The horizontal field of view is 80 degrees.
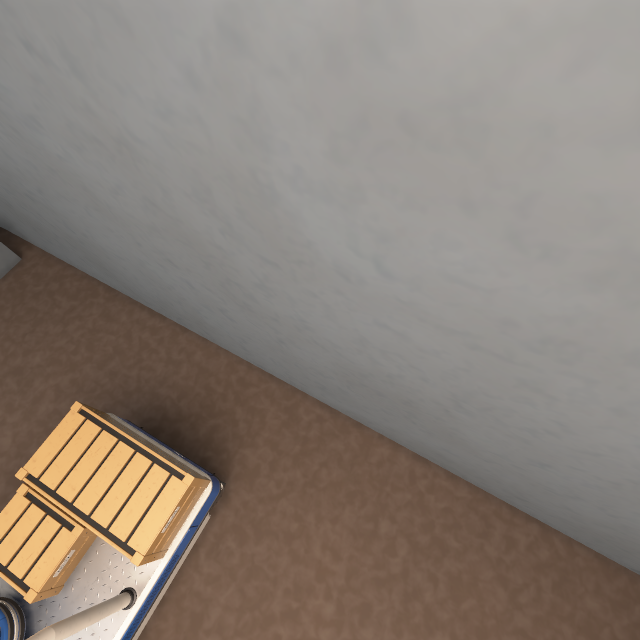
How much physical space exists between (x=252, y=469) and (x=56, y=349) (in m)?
1.143

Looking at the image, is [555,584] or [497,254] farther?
[555,584]

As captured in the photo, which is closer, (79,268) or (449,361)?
(449,361)

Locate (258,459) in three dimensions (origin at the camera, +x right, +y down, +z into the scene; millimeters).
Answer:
(-264, 598, 1642)

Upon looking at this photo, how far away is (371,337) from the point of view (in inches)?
35.28

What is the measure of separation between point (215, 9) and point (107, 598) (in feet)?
5.118

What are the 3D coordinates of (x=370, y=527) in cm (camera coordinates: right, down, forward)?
(20.1, 82.8, 152.7)

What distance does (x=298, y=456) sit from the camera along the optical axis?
164.6cm

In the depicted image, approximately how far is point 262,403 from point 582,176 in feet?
5.133

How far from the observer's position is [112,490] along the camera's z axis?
1.176 m

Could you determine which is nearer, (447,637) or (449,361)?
(449,361)

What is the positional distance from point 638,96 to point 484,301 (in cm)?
32.4

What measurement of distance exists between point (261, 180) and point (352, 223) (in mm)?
164

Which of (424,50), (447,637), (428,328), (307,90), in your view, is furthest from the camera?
(447,637)

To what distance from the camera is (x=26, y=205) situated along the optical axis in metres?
1.503

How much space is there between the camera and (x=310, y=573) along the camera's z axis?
1462 mm

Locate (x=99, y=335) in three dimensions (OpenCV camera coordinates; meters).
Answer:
(-1.096, 0.077, 1.902)

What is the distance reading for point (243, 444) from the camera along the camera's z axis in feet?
5.478

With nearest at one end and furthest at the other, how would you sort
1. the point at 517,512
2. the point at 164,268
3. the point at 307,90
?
1. the point at 307,90
2. the point at 164,268
3. the point at 517,512

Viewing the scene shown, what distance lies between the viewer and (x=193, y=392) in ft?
5.814

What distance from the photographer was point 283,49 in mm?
406

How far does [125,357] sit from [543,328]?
5.954 feet

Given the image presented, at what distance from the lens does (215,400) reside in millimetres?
1755
